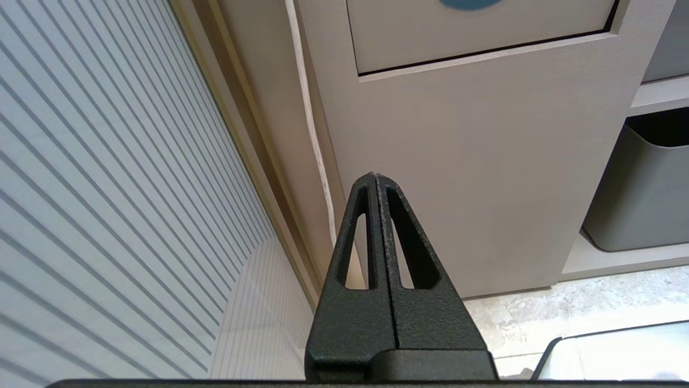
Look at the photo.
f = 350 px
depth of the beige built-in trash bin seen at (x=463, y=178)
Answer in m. Its depth is about 0.532m.
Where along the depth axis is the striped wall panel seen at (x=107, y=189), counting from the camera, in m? About 0.184m from the camera.
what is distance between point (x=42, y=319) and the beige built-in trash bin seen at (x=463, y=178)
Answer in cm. I get 50.0cm.
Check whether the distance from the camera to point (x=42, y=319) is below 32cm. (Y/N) Y.
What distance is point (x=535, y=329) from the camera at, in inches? The camera is 28.5in from point (x=535, y=329).
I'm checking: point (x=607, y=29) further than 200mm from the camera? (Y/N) Y.
